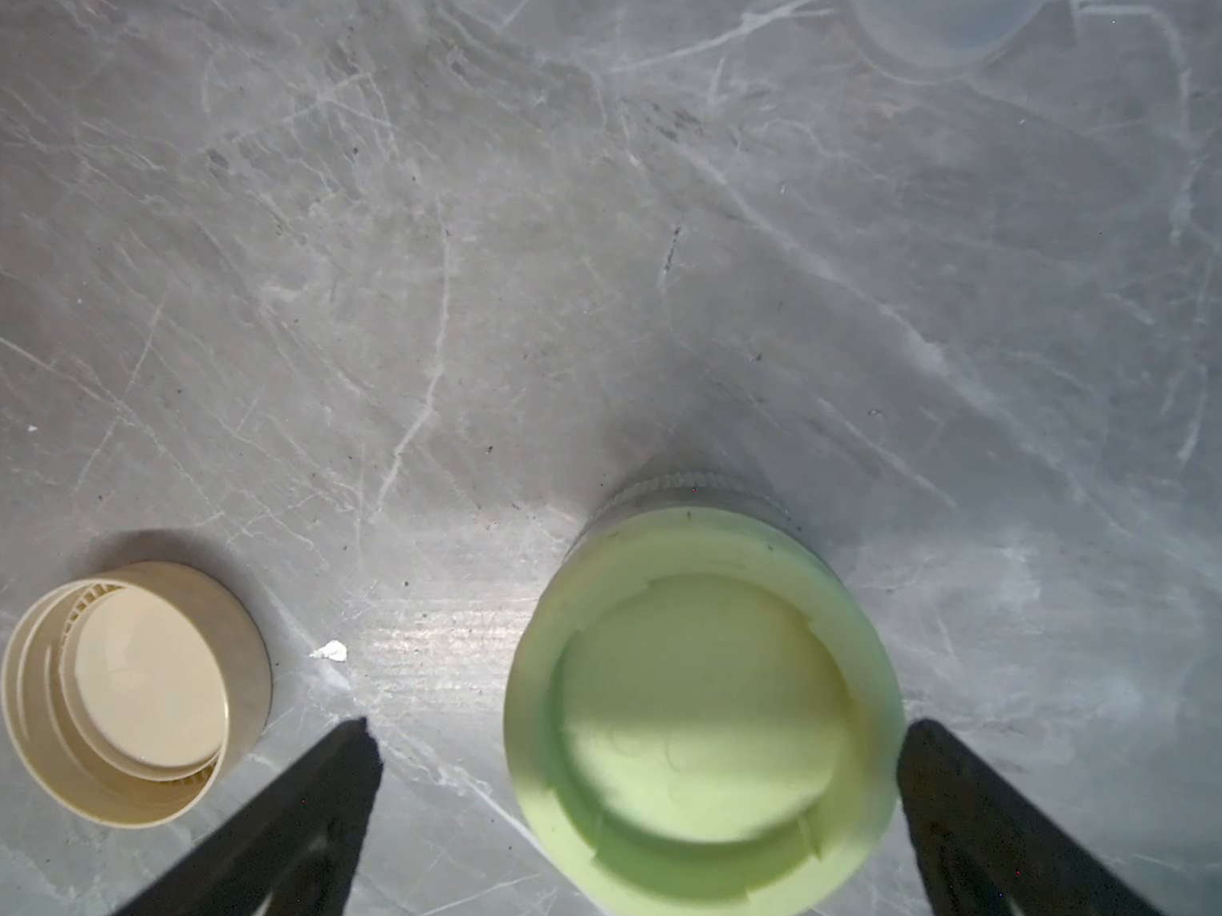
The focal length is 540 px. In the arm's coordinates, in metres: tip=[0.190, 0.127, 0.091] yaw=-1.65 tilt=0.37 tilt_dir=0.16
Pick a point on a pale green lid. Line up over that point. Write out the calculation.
Pale green lid: pixel (704, 717)
Where the gripper would land: (649, 692)
Gap right in the picture ≈ 0.012 m
Gap up in the picture ≈ -0.005 m
Picture right, in the arm's axes = (cos(yaw), sin(yaw)) = (cos(-1.65), sin(-1.65)) = (-0.079, -0.997)
Picture up, in the arm's axes = (-sin(yaw), cos(yaw)) = (0.997, -0.079)
Move = gap right × picture right + gap up × picture up = 0.012 × (-0.079, -0.997) + (-0.005) × (0.997, -0.079) = (-0.006, -0.012) m
Target = tip + move = (0.190, 0.127) + (-0.006, -0.012) = (0.184, 0.115) m
Length of the move = √((-0.006)² + (-0.012)²) = 0.013 m
Lined up before the move (within 0.02 m)? 0.013 < 0.02, so yes
